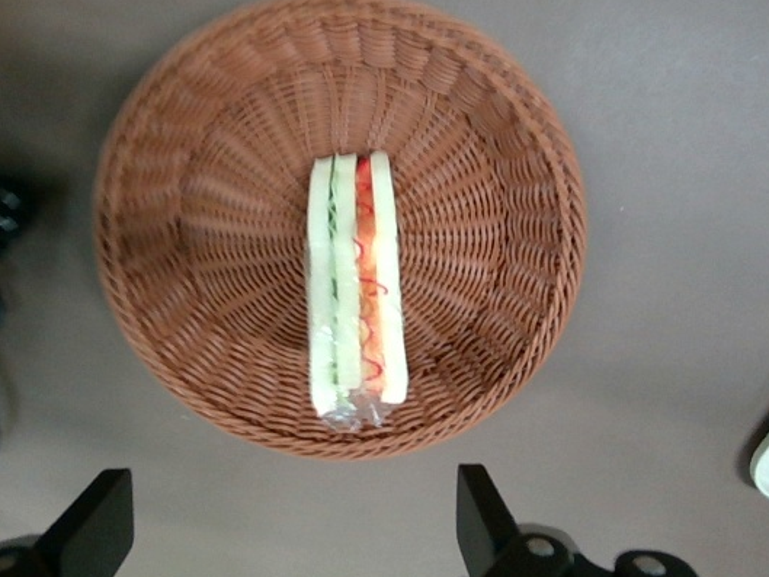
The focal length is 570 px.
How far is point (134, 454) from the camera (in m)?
0.447
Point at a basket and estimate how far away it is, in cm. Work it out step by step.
Location: (195, 188)
Endpoints: (95, 225), (585, 225)
Size in pixels = 585 - 95 = 490 px
Real size: about 28.6 cm
Distance from the camera = focal length * real size / size in pixels = 570 * 28.6 / 490 = 33.3 cm
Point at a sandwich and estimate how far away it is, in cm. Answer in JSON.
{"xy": [355, 288], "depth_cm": 30.4}
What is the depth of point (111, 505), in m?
0.129
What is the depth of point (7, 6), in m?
0.339
